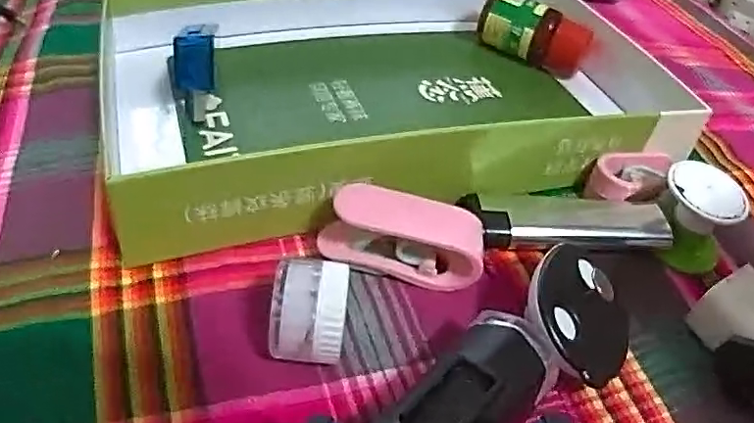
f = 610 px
Operator: Keeping the camera still, which direction would the red cap at pixel 573,40 have to move to be centred left-to-right in the image? Answer left or right.
Robot: left
Operator: In camera depth, does carrying the pink plastic clip at pixel 426,243 to the red cap at pixel 573,40 take it farther from the lens or closer to the lens?
Robot: farther
Operator: Is the pink plastic clip at pixel 426,243 less broad than 1 cm? Write 1 for yes and 0 for no.
Robot: 0
Operator: Which direction in the image, down or up, should the pink plastic clip at pixel 426,243 be moved toward the red cap at pixel 573,40?
Robot: up
